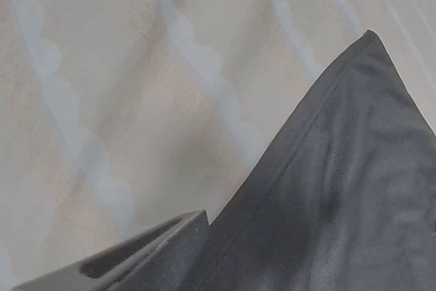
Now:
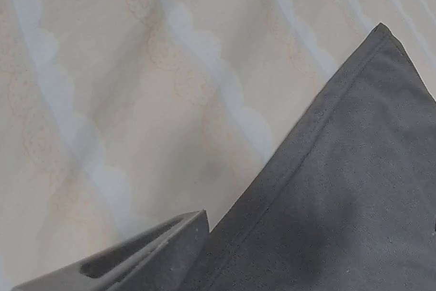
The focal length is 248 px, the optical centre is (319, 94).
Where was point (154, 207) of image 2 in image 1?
[155, 216]
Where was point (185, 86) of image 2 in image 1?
[185, 101]
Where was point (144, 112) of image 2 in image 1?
[146, 126]
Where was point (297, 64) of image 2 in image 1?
[293, 79]
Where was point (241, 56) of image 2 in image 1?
[240, 72]
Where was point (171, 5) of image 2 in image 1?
[173, 18]
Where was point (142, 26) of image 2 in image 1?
[144, 40]
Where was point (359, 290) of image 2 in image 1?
out of view
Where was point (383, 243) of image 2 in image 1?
[365, 251]
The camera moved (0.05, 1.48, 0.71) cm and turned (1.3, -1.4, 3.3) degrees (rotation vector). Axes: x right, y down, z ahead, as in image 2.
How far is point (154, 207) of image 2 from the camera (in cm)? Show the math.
Match in image 1: (155, 216)
Lens distortion: too large to triangulate
Depth: about 9.3 cm
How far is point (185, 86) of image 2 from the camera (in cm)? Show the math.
Match in image 1: (185, 101)
Lens distortion: too large to triangulate
Depth: about 11.8 cm
